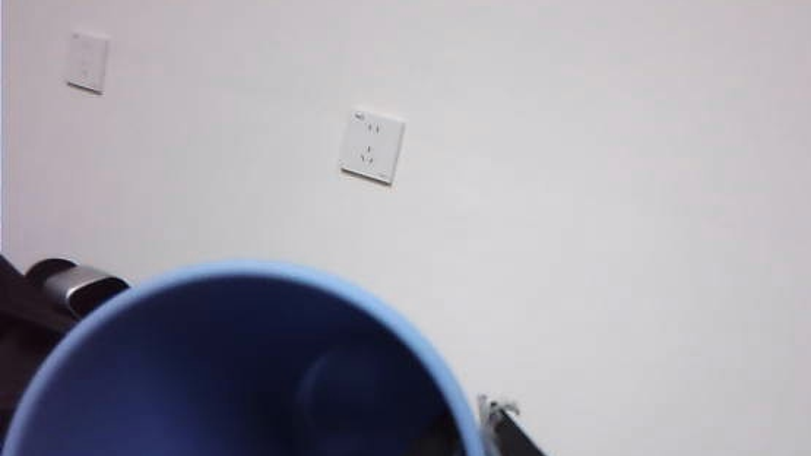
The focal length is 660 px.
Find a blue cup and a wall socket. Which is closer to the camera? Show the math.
Blue cup: pixel (219, 428), depth ≈ 17.3 cm
Wall socket: pixel (371, 145), depth ≈ 92.6 cm
Depths: 17.3 < 92.6
Closer to the camera: blue cup
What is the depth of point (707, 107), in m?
0.827
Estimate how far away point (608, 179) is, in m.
0.863
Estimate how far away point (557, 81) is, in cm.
86.4
